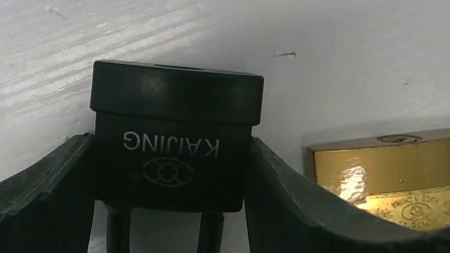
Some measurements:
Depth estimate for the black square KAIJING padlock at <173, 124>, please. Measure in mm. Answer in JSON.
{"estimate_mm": 130}
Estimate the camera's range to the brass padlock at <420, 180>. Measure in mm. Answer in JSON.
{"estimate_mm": 144}
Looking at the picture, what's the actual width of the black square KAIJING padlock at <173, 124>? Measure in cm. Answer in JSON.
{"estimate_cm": 5.1}
